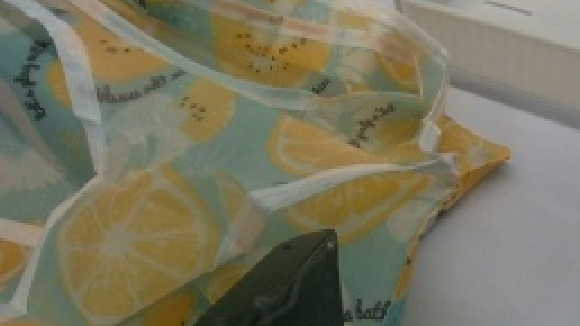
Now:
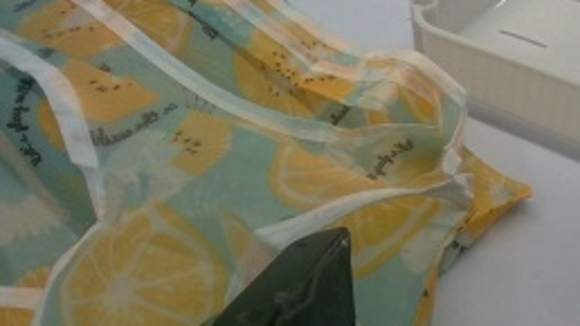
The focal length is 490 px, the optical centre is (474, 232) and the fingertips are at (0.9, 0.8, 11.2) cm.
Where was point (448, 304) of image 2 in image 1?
[427, 266]
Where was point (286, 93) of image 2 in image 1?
[269, 69]
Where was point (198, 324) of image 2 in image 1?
[188, 280]
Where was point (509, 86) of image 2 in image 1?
[488, 51]
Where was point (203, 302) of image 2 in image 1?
[195, 259]
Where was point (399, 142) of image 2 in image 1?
[379, 107]
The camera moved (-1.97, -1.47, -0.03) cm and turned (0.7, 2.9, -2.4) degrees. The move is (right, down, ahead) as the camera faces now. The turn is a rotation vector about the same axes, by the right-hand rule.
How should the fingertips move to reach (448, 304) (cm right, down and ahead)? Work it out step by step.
Match in image 1: (427, 266)
Lens distortion: small
Corrected for the turn = (427, 266) rotated by (-0.7, -2.9, 2.4) degrees = (400, 270)
Shift in x = 400 - 448 = -48 px
Pixels from centre = 400 - 474 = -74 px
Depth = (focal length · move right - pixels from centre · move ahead) / shift = (490 · (-1.97) - (-74) · (-0.03)) / (-48) = (-965.3 - 2.22) / (-48) = -967.52 / (-48) = 20.2 cm
Right of the camera = (x - centre x) · depth / focal length = (448 - 474) · 20.2 / 490 = -1.1 cm
Down from the camera = (y - centre y) · depth / focal length = (304 - 232) · 20.2 / 490 = 3.0 cm
From the fingertips = (right, down, depth) - fingertips = (-1.1, 3.0, 20.2) - (0.9, 0.8, 11.2) = (-2.0, 2.2, 9.0) cm
Between the fingers? no
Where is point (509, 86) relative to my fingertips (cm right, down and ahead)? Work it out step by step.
Match in image 1: (488, 51)
Lens distortion: small
Corrected for the turn = (488, 51) rotated by (-0.7, -2.9, 2.4) degrees = (471, 58)
Shift in x = 471 - 509 = -38 px
Pixels from centre = 471 - 474 = -3 px
Depth = (focal length · move right - pixels from centre · move ahead) / shift = (490 · (-1.97) - (-3) · (-0.03)) / (-38) = (-965.3 - 0.09) / (-38) = -965.39 / (-38) = 25.4 cm
Right of the camera = (x - centre x) · depth / focal length = (509 - 474) · 25.4 / 490 = 1.8 cm
Down from the camera = (y - centre y) · depth / focal length = (86 - 232) · 25.4 / 490 = -7.6 cm
From the fingertips = (right, down, depth) - fingertips = (1.8, -7.6, 25.4) - (0.9, 0.8, 11.2) = (0.9, -8.4, 14.2) cm
Between the fingers? no
